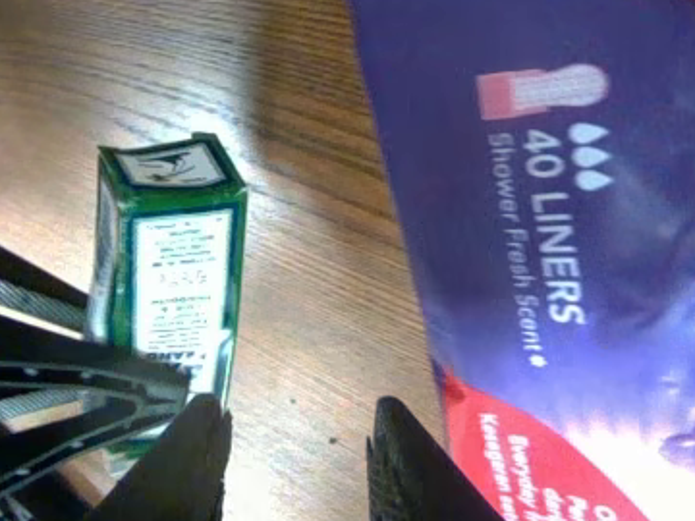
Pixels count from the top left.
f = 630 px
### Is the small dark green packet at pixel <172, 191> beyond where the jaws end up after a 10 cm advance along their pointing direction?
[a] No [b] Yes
[a]

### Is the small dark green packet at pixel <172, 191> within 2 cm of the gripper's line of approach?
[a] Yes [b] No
[b]

